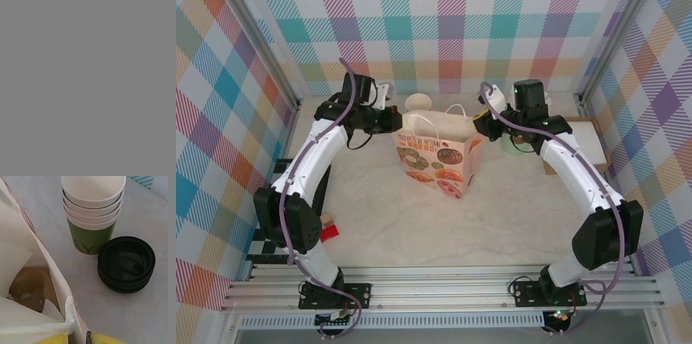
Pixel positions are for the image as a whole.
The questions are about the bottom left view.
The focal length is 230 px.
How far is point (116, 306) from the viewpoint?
38.6 centimetres

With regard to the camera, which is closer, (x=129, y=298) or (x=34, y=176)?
(x=129, y=298)

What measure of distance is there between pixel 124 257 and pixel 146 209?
15.7cm

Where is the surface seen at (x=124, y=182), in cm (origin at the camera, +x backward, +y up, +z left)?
(-31.1, 10.2, -5.3)

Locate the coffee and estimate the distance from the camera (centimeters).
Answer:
[29,287], 35.6 centimeters

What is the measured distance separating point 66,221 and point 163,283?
0.222m

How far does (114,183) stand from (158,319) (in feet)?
0.725

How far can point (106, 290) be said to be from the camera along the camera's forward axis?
0.400 m

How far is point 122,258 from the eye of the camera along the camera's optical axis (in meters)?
0.395

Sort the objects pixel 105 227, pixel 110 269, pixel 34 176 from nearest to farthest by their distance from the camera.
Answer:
pixel 105 227, pixel 110 269, pixel 34 176

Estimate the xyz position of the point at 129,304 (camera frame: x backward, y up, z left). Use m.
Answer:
(-0.388, -0.073, -0.075)

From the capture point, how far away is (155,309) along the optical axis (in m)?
0.383

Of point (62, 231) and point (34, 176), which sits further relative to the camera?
point (34, 176)

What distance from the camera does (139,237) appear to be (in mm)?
459

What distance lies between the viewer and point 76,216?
0.331 metres

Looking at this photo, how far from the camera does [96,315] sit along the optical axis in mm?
378

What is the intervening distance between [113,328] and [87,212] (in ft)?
0.601

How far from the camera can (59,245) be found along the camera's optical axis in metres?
0.449
